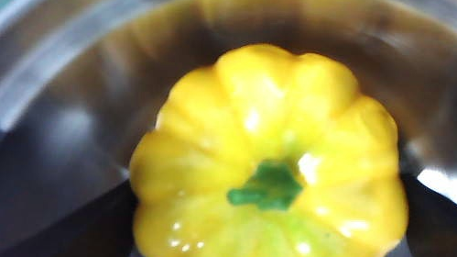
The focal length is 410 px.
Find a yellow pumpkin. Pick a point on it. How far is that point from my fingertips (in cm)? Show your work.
Where the fingertips would meet: pixel (273, 189), depth ≈ 12.3 cm
Yellow pumpkin: pixel (268, 174), depth ≈ 9.7 cm
Ahead = object depth - fingertip depth = 9.7 - 12.3 = -2.6 cm
Right of the fingertips ≈ -0.1 cm
Down from the fingertips ≈ -1.0 cm
Distance = √(ahead² + right² + down²) = √((-2.6)² + (-0.1)² + (-1.0)²) = 2.8 cm
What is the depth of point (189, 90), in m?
0.10
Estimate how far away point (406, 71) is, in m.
0.12
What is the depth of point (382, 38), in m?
0.11
